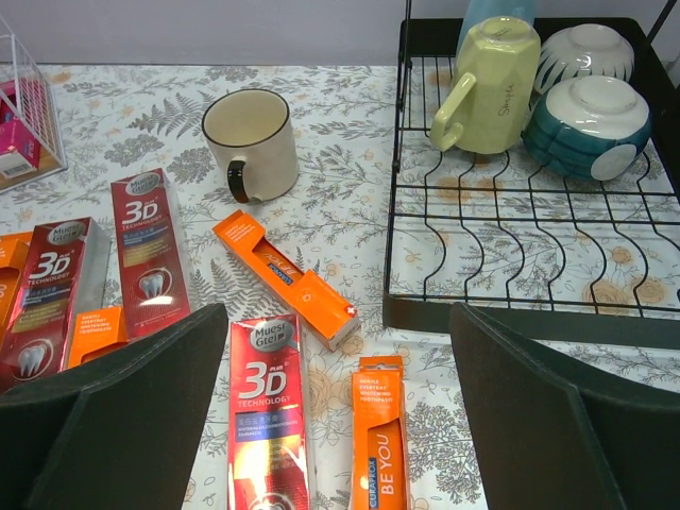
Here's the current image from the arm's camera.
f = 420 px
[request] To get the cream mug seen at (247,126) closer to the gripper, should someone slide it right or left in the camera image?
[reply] right
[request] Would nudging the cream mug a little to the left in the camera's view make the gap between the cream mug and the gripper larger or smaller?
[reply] larger
